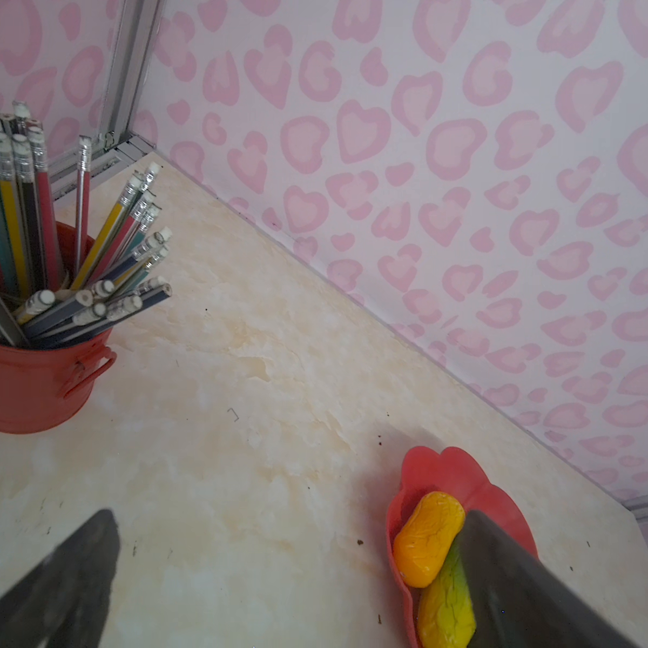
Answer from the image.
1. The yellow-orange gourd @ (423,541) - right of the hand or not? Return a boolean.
true
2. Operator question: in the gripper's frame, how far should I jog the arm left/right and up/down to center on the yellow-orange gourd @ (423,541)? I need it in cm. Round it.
right 14 cm, down 25 cm
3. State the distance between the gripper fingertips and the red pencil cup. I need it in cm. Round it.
20 cm
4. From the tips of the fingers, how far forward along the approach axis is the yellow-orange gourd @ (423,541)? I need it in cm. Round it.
17 cm
